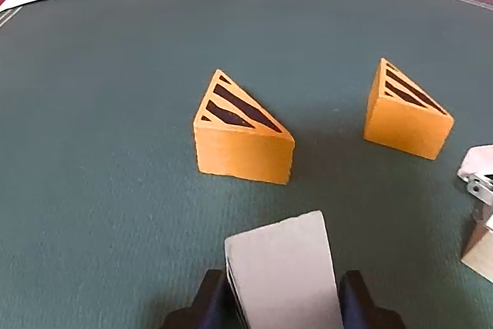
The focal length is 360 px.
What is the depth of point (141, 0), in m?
0.285
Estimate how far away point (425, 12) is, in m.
0.331
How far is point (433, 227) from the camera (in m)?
0.158
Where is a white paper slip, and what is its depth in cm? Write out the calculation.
Position in the image: (279, 266)
Edge pixels: (243, 320), (337, 292)
Size in the image = √((337 − 243)² + (320 − 292)²) = 98 px
Real size ≈ 2.9 cm
Depth = focal length × real size / size in the image = 360 × 2.9 / 98 = 10.7 cm
